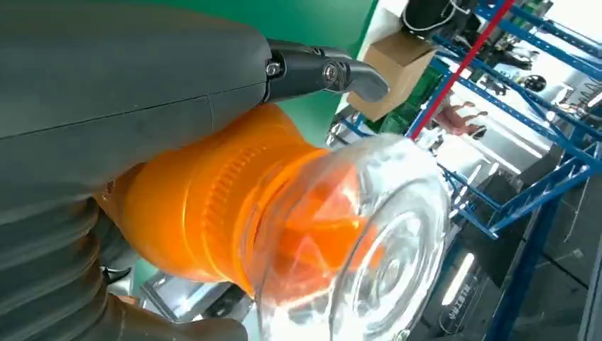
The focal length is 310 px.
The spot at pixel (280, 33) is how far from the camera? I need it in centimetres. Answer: 53.1 cm from the camera.
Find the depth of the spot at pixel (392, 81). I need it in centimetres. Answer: Approximately 87.8 cm.
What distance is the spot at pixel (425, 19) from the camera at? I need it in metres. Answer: I'd say 0.856 m.
